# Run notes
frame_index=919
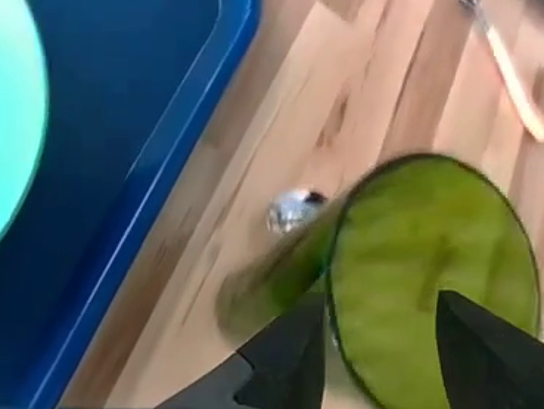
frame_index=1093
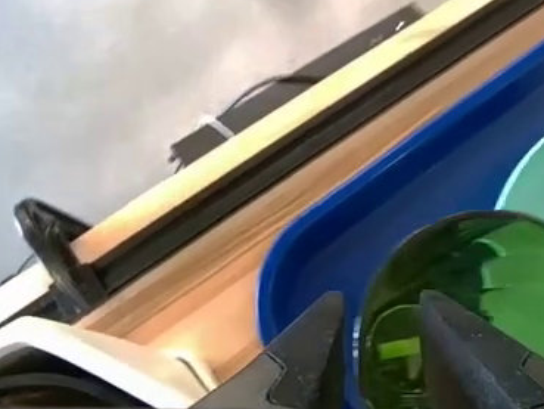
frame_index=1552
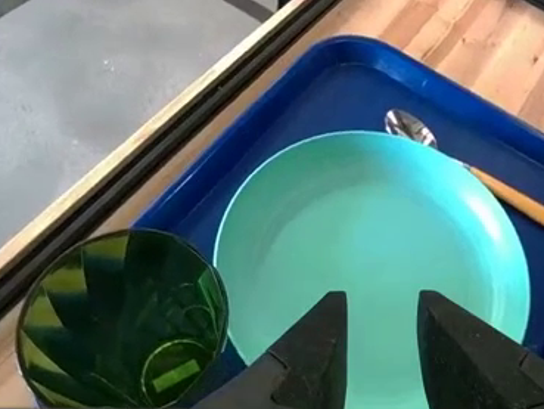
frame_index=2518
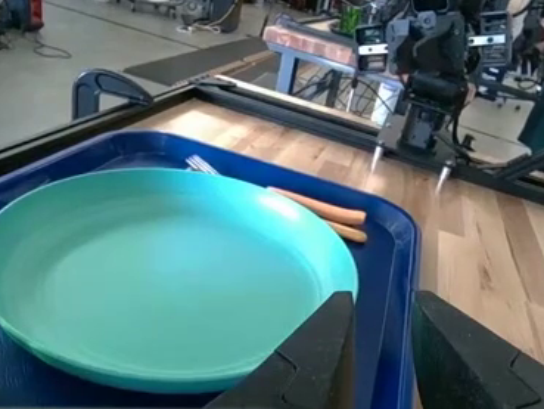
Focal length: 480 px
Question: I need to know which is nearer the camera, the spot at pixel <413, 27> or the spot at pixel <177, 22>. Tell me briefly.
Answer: Should be the spot at pixel <413, 27>.

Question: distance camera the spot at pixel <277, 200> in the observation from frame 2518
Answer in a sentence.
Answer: It's roughly 45.0 centimetres from the lens.

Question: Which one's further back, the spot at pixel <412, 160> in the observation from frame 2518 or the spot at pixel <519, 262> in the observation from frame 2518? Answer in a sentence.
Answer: The spot at pixel <412, 160> in the observation from frame 2518 is deeper.

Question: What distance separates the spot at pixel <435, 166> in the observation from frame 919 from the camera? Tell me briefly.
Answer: Roughly 15.5 centimetres.

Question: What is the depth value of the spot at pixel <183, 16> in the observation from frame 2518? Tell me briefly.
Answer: About 603.5 centimetres.

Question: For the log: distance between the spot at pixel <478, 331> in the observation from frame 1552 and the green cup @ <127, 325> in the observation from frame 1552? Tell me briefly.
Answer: Estimated: 26.1 centimetres.

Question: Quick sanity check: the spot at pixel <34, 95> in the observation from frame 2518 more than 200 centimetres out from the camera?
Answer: yes

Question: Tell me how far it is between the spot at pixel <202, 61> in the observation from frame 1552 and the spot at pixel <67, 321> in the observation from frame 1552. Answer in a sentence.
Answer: It's about 155.4 centimetres.

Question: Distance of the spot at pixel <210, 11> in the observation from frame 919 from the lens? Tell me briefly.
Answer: Approximately 32.0 centimetres.

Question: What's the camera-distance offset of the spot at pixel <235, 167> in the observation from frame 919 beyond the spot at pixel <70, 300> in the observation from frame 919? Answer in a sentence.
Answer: The spot at pixel <235, 167> in the observation from frame 919 is 5.9 centimetres farther back.

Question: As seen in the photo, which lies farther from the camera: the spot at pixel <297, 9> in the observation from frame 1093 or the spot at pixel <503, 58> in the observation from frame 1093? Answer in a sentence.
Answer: The spot at pixel <297, 9> in the observation from frame 1093 is the farther one.

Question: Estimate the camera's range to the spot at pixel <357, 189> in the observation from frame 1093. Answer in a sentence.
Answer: The camera is 29.8 centimetres from the spot at pixel <357, 189> in the observation from frame 1093.

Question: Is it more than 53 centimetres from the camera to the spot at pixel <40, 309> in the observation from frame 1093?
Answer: no

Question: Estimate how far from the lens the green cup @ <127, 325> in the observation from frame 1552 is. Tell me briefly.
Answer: 30.2 centimetres or so.

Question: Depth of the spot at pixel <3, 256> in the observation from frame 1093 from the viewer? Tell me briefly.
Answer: Around 126.3 centimetres.

